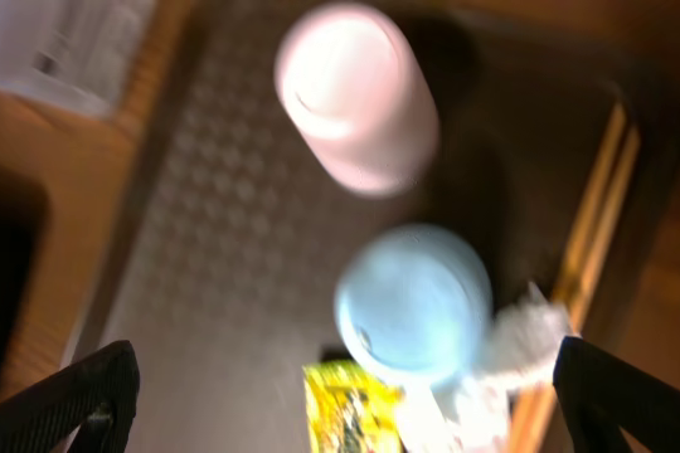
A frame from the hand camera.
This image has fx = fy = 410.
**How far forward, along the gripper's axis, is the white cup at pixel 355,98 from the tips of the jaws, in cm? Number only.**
9.9

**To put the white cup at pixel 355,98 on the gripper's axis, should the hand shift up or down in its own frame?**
up

